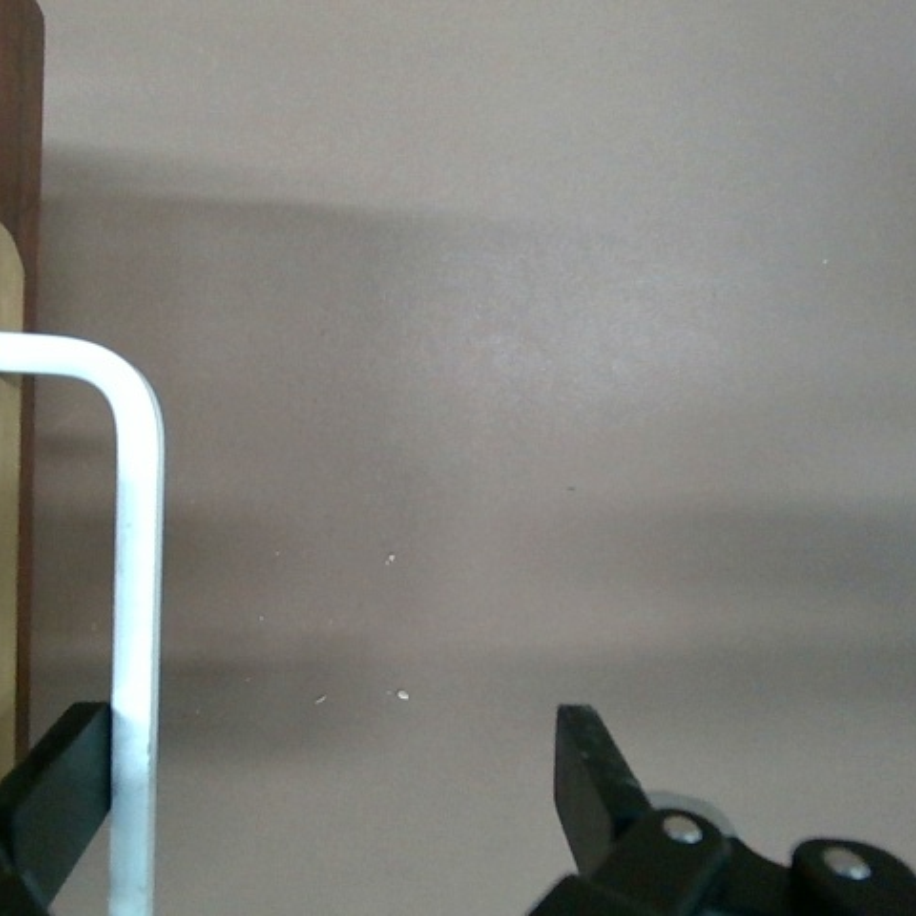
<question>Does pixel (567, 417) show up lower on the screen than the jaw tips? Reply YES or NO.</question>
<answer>NO</answer>
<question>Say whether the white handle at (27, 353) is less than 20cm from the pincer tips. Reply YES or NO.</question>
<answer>YES</answer>
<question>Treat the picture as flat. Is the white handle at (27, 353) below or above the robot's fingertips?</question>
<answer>above</answer>
